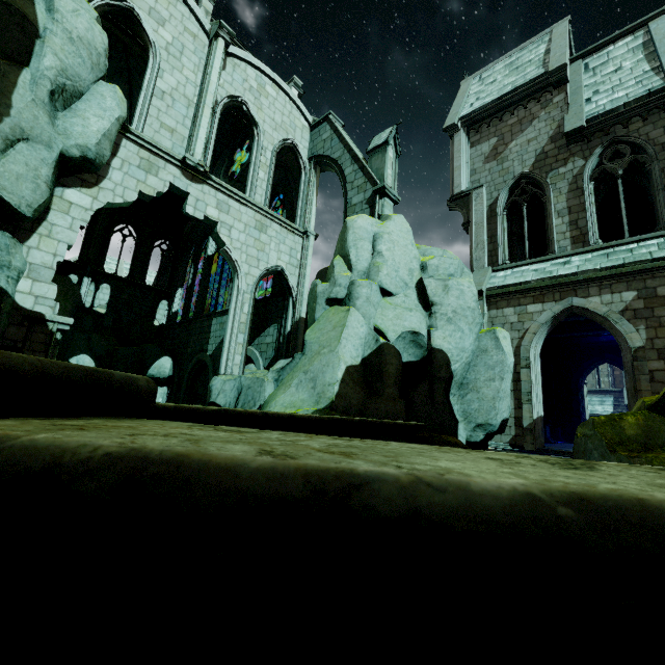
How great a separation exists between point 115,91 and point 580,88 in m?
18.5

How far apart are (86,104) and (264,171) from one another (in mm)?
7004

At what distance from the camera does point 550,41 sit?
55.5 ft

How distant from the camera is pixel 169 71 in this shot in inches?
487

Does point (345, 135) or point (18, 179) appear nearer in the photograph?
point (18, 179)

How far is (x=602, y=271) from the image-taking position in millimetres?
11398

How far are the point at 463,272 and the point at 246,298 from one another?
28.6 ft

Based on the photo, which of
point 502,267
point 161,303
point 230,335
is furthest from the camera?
point 161,303

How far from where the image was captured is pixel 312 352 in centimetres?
999

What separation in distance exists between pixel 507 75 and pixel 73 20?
62.7 ft

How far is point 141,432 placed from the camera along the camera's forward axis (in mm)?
745

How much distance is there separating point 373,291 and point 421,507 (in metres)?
10.3

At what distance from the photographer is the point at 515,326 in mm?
13055

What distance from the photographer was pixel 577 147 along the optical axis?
13.6 m

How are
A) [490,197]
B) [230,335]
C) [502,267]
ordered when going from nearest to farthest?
[230,335], [502,267], [490,197]

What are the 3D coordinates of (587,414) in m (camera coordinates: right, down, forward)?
(22.32, 7.14, 29.09)

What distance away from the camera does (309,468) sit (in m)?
0.51

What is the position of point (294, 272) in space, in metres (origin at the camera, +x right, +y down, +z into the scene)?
(-1.77, -2.79, 15.54)

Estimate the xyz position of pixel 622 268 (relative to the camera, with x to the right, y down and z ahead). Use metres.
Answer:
(9.64, -2.12, 11.03)

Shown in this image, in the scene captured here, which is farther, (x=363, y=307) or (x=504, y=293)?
(x=504, y=293)

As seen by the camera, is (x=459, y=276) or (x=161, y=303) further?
(x=161, y=303)

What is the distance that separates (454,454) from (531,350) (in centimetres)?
1359

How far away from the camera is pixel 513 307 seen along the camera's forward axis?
523 inches
